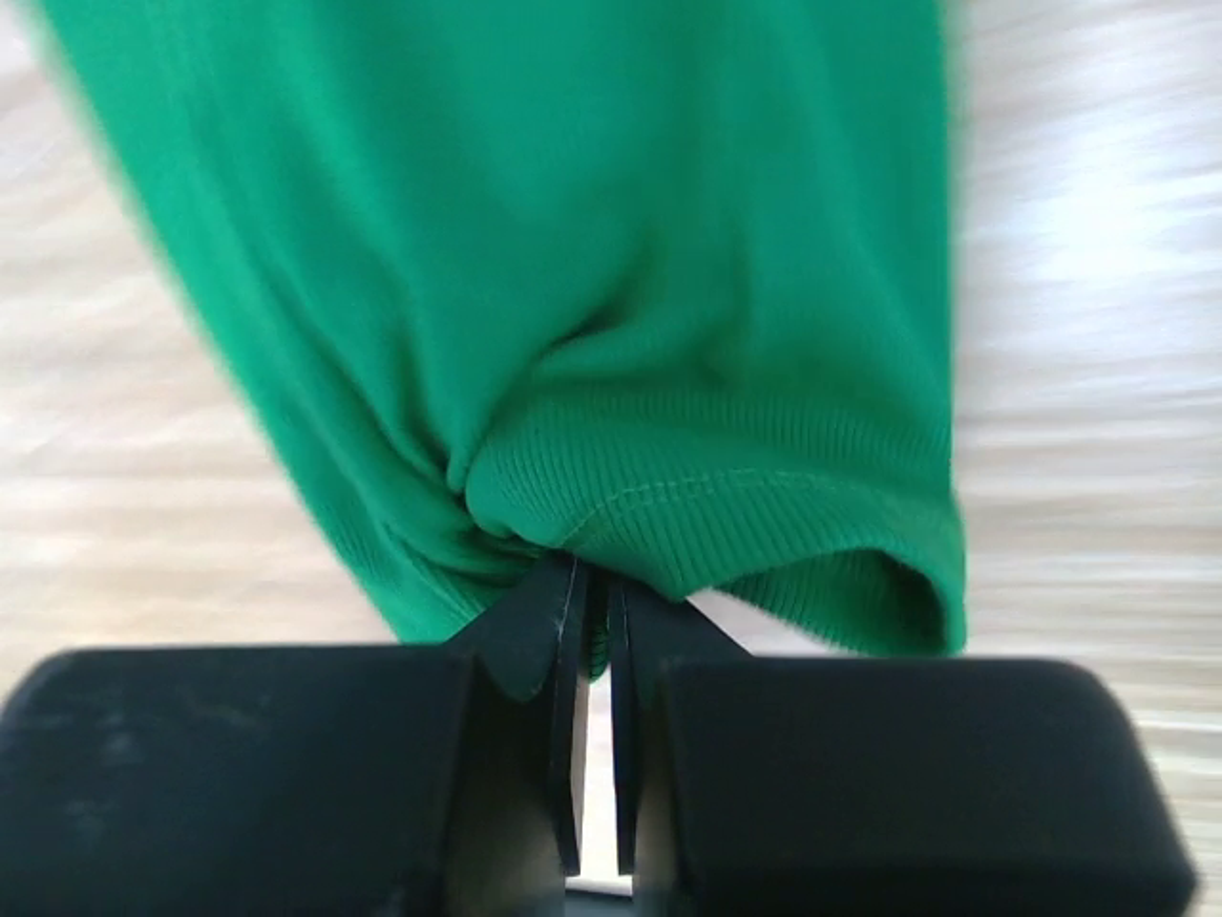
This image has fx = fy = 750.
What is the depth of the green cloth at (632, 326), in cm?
14.6
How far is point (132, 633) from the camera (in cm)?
20.4
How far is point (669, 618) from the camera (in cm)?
9.6
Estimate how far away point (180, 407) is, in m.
0.171
